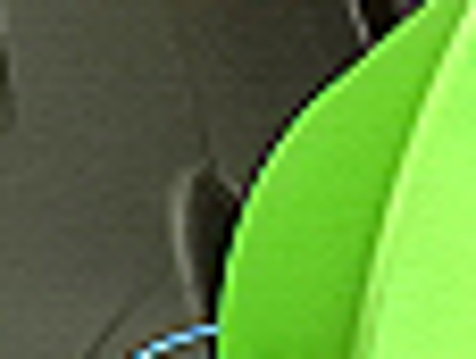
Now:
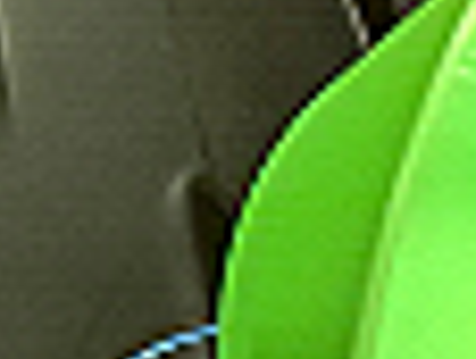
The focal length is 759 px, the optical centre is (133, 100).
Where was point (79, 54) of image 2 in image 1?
[82, 54]
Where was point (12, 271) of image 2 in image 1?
[16, 269]
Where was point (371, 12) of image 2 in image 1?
[371, 9]
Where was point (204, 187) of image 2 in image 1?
[206, 185]
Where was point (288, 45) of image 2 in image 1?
[289, 45]
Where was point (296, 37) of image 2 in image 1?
[297, 37]
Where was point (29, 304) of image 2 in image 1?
[33, 302]
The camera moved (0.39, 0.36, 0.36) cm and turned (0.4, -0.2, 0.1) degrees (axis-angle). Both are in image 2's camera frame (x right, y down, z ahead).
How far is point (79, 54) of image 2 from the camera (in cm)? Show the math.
In image 1: (82, 54)
Lens distortion: small
Without the rotation = (82, 54) rotated by (-0.4, 0.2, -0.1) degrees = (85, 59)
Parallax in x = 85 - 79 = 6 px, too small to triangulate
Depth by eye: about 49.4 cm
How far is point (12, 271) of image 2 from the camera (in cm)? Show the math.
In image 1: (16, 269)
Lens distortion: small
Without the rotation = (16, 269) rotated by (-0.4, 0.2, -0.1) degrees = (19, 275)
Parallax in x = 19 - 12 = 7 px, too small to triangulate
Depth by eye: about 43.7 cm
